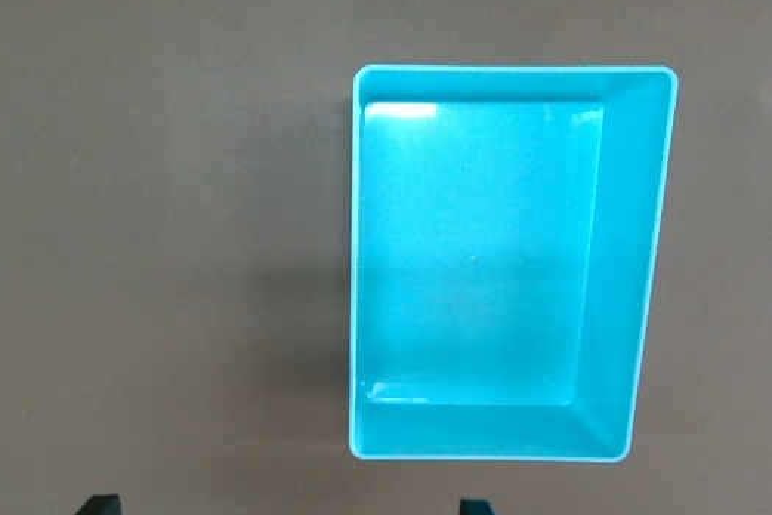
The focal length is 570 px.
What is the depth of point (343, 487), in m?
0.610
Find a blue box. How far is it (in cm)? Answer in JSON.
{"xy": [627, 244], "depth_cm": 47.2}
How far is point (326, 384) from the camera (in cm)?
58.4
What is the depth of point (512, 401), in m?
0.580
